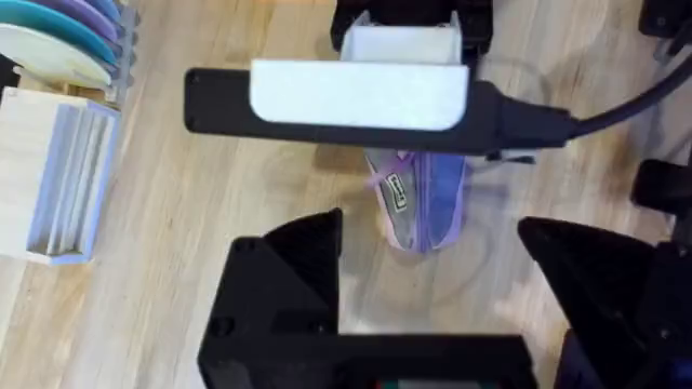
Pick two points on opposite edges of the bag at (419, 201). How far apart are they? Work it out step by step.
Real span ≈ 8.1 cm
Endpoints: (378, 199), (461, 205)
Span in the image = √((461 − 378)² + (205 − 199)²) = 83 px
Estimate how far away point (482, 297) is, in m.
0.396
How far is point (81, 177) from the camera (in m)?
0.459
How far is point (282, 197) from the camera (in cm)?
43.9
